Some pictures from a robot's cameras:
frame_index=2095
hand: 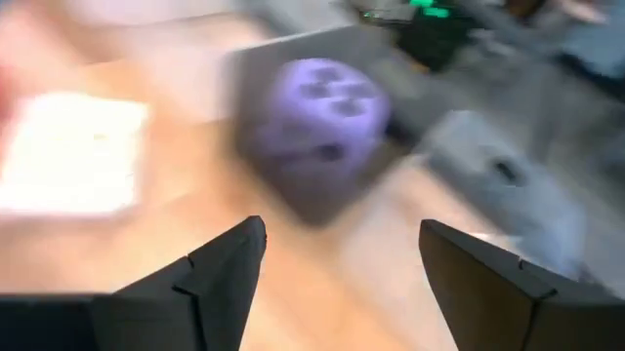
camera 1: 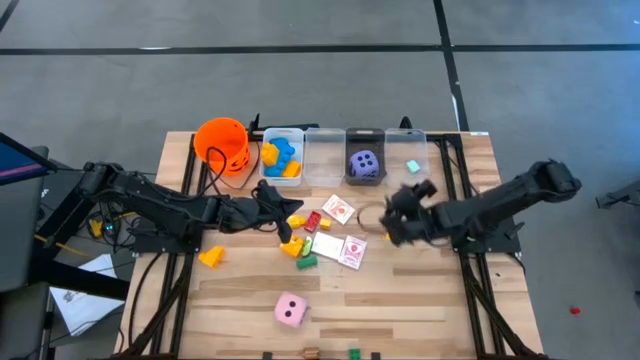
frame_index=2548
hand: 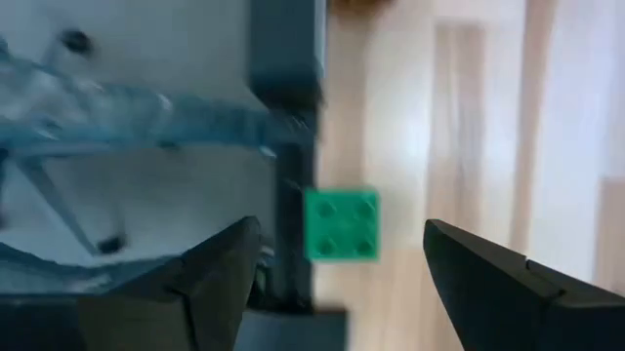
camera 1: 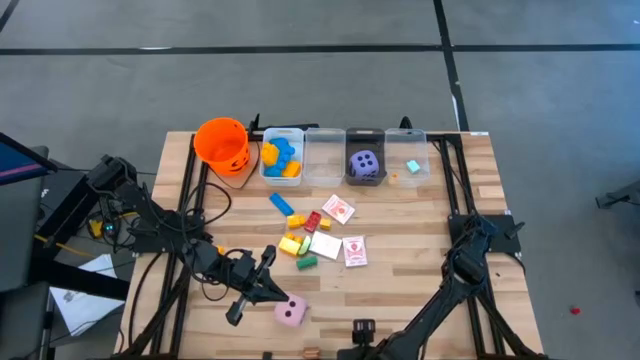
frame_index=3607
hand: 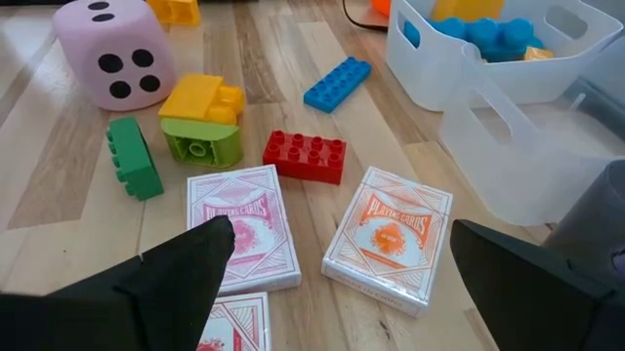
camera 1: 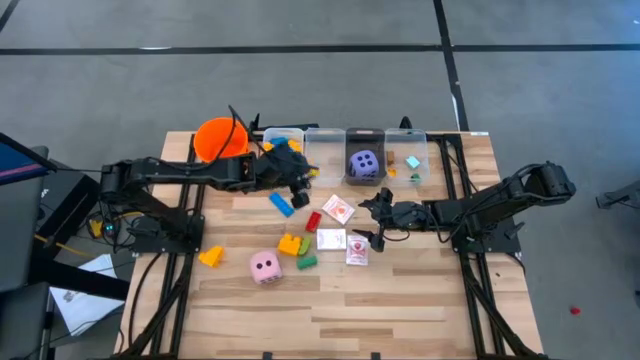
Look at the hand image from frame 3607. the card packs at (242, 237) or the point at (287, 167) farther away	point at (287, 167)
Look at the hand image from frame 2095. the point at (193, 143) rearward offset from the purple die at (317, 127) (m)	0.046
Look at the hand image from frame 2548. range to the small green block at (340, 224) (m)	0.139
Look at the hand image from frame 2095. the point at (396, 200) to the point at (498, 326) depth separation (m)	0.253
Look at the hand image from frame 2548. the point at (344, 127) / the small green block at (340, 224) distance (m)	0.048
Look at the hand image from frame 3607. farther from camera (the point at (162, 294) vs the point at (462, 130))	point at (462, 130)
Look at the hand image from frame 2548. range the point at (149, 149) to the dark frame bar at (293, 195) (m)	0.076
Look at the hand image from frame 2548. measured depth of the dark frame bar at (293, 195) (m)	0.156
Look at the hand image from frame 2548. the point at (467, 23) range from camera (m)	0.152
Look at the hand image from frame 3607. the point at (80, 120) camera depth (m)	0.297
